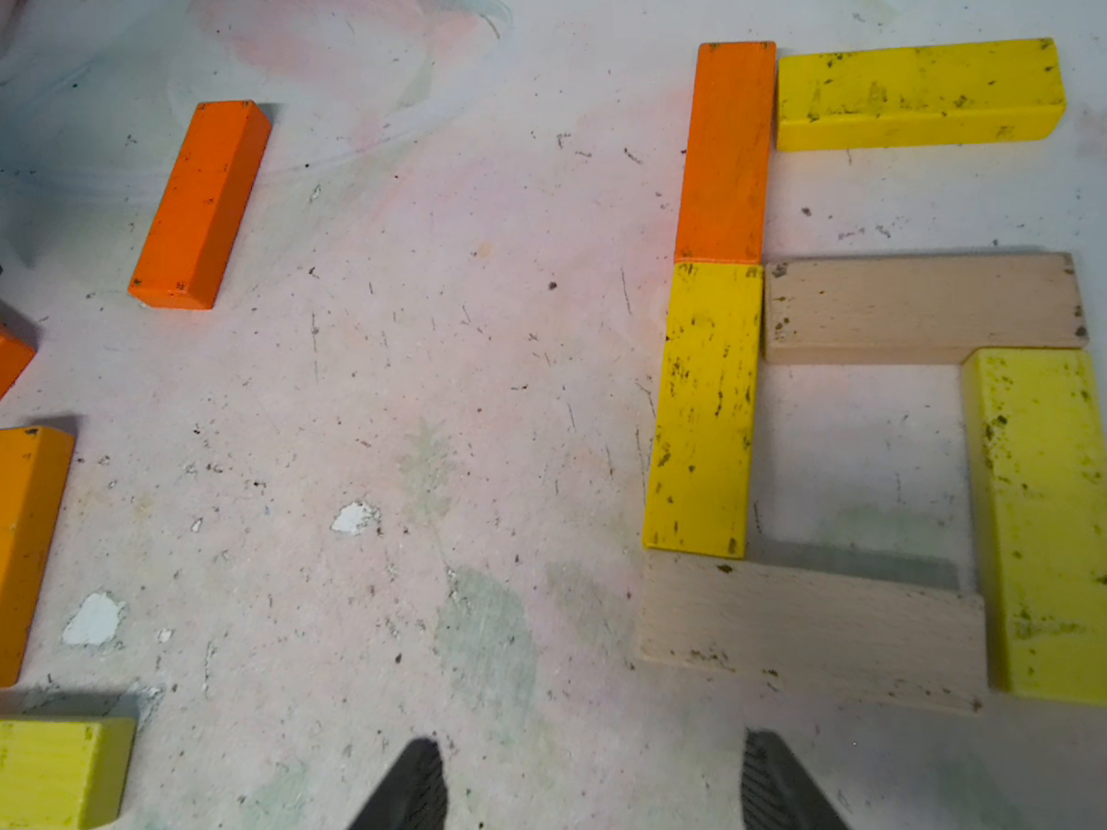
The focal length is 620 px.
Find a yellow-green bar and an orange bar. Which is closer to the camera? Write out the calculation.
Yellow-green bar: at (965, 91), depth ≈ 21.2 cm
Orange bar: at (183, 260), depth ≈ 25.2 cm
Compare the depths: 21.2 < 25.2
Answer: yellow-green bar
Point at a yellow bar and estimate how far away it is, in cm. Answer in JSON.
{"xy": [1063, 653], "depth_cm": 15.7}
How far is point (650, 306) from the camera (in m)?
0.224
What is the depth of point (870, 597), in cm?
16.9
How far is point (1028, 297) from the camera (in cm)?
18.7
